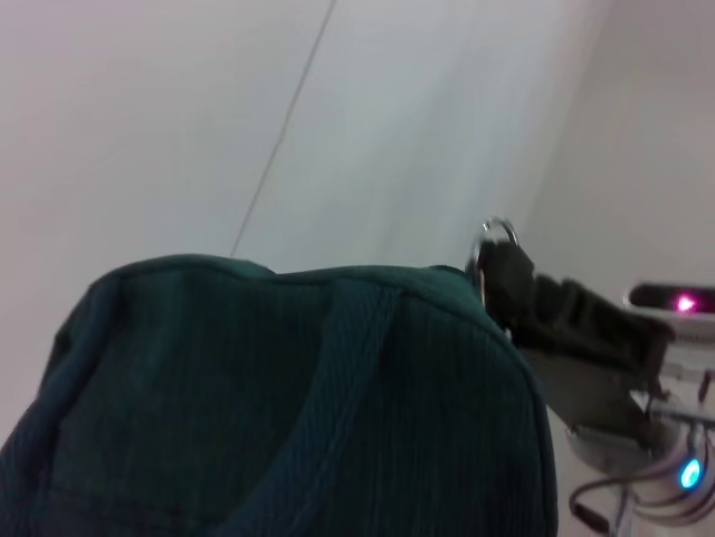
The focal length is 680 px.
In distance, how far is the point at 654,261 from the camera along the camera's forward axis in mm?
1503

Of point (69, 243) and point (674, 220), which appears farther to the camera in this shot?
point (674, 220)

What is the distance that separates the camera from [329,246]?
81.3 centimetres

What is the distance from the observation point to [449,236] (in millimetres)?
1160

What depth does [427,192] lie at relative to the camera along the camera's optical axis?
1016mm

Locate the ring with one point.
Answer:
(498, 232)

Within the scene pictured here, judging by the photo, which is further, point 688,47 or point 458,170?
point 688,47

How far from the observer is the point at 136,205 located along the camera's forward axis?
529mm

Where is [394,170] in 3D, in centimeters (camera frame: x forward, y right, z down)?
(89.8, 5.8, -13.4)

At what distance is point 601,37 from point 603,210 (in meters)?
0.408

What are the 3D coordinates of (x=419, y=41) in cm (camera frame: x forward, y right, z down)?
(83.9, 8.4, -28.2)

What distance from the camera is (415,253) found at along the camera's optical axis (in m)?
1.051

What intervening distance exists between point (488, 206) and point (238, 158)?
2.534 ft

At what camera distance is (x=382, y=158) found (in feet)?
2.805

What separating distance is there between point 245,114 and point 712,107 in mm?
1293

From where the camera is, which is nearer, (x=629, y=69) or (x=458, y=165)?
(x=458, y=165)

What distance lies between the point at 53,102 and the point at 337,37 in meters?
0.329

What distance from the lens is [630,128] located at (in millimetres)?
1559
